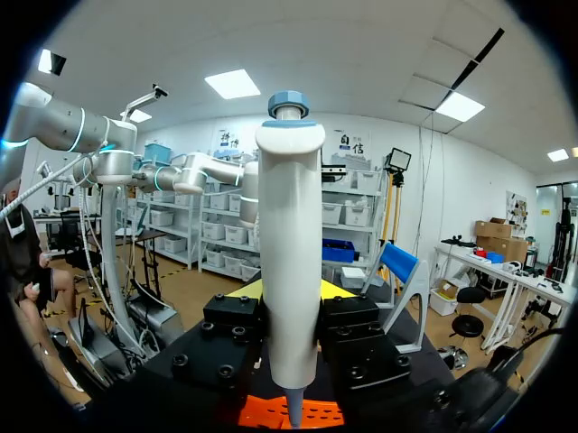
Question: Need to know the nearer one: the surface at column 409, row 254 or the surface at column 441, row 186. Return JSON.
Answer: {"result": "surface at column 409, row 254"}

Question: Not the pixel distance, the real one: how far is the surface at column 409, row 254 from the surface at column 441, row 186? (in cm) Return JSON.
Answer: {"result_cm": 285}

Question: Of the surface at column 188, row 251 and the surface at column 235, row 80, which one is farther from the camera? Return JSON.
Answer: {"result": "surface at column 188, row 251"}

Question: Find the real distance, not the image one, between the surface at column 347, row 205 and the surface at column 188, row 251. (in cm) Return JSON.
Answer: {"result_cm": 233}

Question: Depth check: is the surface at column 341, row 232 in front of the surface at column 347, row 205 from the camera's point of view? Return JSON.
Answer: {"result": false}

